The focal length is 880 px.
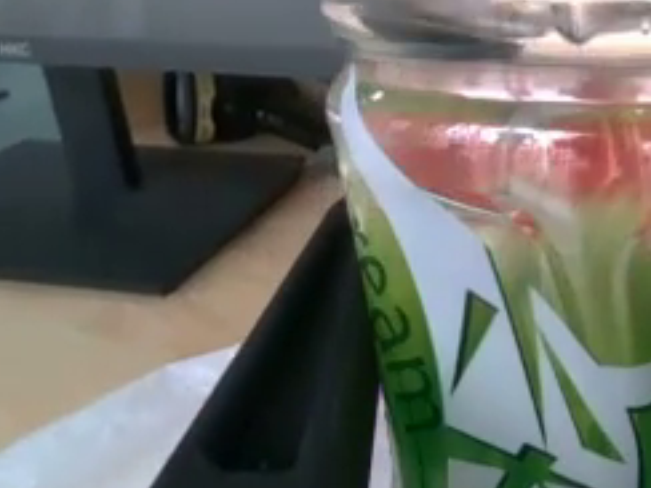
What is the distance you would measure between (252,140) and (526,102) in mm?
608

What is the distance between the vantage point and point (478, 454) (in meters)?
0.094

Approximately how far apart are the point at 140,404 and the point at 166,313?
23.0 centimetres

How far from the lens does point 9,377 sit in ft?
1.386

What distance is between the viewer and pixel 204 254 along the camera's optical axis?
1.688 feet

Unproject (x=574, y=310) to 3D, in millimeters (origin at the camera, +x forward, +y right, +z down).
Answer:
(83, 24, 7)

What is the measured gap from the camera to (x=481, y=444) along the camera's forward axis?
93 millimetres

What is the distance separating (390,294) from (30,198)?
0.548 meters

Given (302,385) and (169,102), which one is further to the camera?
(169,102)

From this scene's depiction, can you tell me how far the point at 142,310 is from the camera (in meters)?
0.472

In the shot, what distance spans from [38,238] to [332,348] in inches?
19.00

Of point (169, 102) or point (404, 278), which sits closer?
point (404, 278)

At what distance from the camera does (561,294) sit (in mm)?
83

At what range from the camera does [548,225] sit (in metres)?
0.081

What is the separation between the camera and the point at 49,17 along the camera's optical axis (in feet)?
1.757

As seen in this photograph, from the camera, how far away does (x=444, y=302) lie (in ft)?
0.293

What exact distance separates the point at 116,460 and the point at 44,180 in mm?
440

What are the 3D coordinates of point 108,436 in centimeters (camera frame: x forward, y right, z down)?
(23.1, -5.0, 4.7)

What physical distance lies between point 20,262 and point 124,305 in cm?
8.1

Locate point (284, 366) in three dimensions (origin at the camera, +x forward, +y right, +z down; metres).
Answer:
(0.095, -0.004, 0.013)
